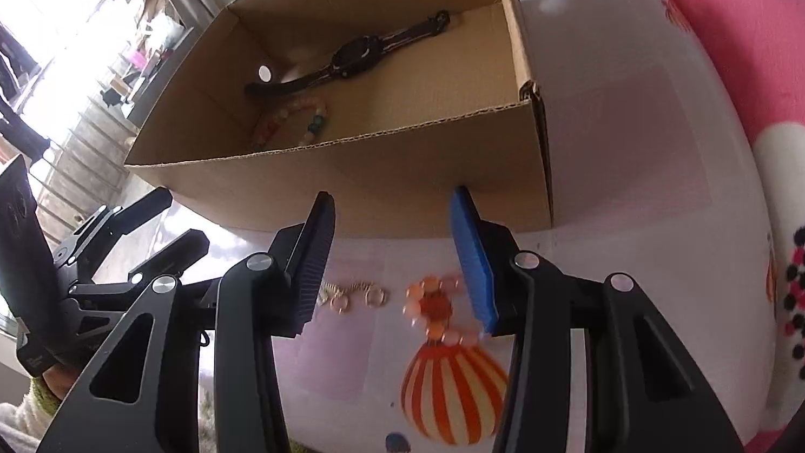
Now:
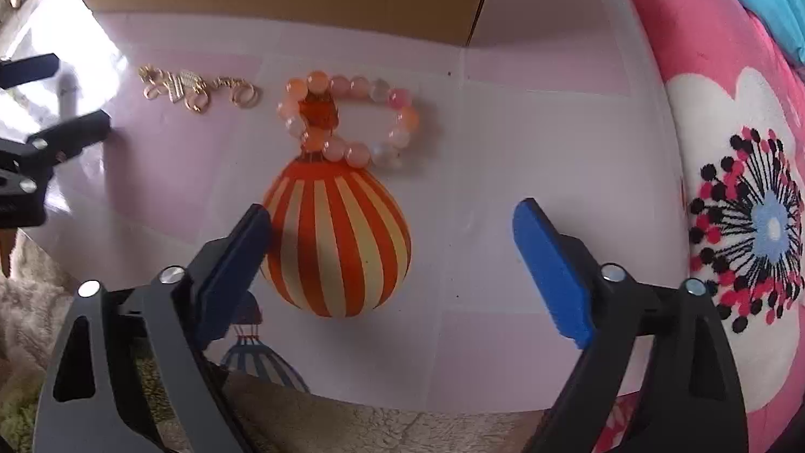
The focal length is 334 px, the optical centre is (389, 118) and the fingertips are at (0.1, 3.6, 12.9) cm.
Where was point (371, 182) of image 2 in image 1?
[484, 355]
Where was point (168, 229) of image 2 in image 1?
[336, 397]
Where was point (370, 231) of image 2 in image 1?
[486, 394]
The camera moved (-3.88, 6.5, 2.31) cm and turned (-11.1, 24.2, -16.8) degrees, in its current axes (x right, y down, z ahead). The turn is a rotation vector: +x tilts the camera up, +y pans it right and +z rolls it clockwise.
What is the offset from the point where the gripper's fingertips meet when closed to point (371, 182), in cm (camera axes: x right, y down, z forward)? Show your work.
In image 1: (484, 355)
Lens distortion: large, but it has little effect on this depth
With the camera's turn undone = (484, 355) rotated by (11.1, -24.2, 16.8) degrees = (283, 266)
Parallax in x = 283 - 371 = -88 px
Pixels from centre = 283 - 389 = -106 px
Depth = (focal length × move right - pixels from centre × move ahead) / parallax = (334 × (-3.88) - (-106) × 2.31) / (-88) = (-1295.92 - (-244.86)) / (-88) = -1051.06 / (-88) = 11.9 cm
Right of the camera = (x - centre x) × depth / focal length = (371 - 389) × 11.9 / 334 = -0.6 cm
Down from the camera = (y - centre y) × depth / focal length = (182 - 118) × 11.9 / 334 = 2.3 cm
Offset = (right, down, depth) - fingertips = (-0.6, 2.3, 11.9) - (0.1, 3.6, 12.9) = (-0.7, -1.3, -1.0) cm
Between the fingers? maybe
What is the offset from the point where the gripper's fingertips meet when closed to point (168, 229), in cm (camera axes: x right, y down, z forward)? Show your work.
In image 1: (336, 397)
Lens distortion: too large to triangulate
Estimated depth ≈ 11.2 cm
Right of the camera ≈ -9.3 cm
Down from the camera ≈ 4.7 cm
Offset = (right, down, depth) - fingertips = (-9.3, 4.7, 11.2) - (0.1, 3.6, 12.9) = (-9.4, 1.1, -1.7) cm
Between the fingers? no
